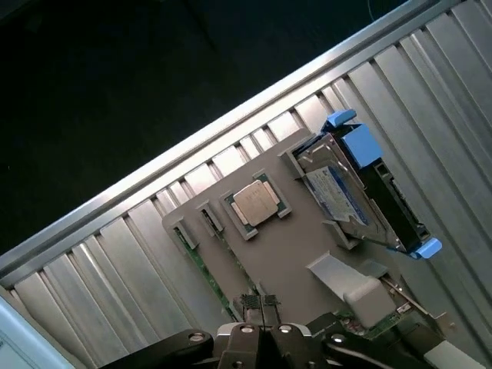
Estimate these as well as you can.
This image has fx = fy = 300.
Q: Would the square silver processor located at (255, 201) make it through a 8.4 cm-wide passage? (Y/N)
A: Y
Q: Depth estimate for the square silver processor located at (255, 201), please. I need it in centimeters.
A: 34.6 cm
